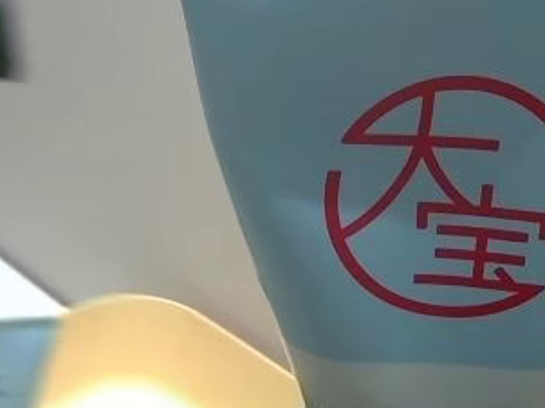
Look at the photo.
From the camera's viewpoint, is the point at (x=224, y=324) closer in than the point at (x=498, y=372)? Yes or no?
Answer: no
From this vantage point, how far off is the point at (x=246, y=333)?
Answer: 497 mm
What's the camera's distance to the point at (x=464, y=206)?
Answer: 95 mm
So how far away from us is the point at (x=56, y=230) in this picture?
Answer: 621 mm
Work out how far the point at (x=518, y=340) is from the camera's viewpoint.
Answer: 107 mm
